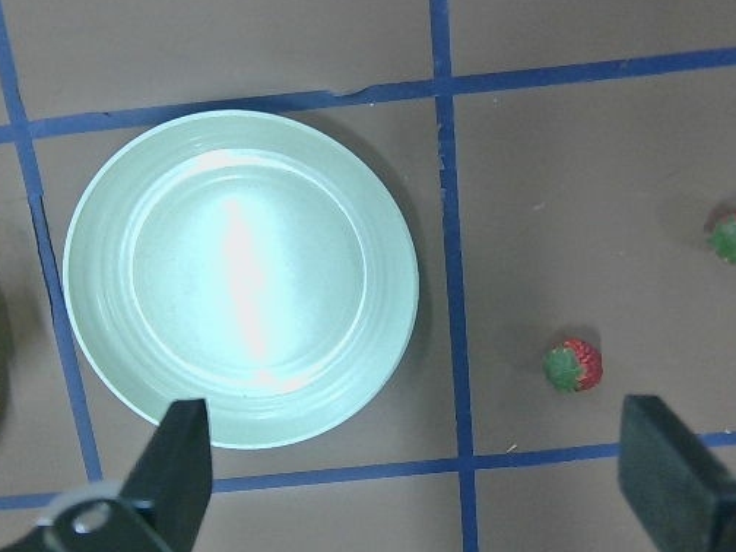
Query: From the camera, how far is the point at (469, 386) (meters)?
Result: It's about 0.429 meters away.
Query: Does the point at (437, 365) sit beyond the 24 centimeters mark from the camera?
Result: yes
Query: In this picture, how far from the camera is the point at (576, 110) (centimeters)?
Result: The point at (576, 110) sits about 38.0 centimeters away.
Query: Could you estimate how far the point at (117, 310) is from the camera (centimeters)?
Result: Estimated at 40.0 centimeters.
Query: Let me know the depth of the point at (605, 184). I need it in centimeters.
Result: The depth is 39.2 centimeters.
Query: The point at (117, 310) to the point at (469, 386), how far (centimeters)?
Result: The distance is about 21.7 centimeters.
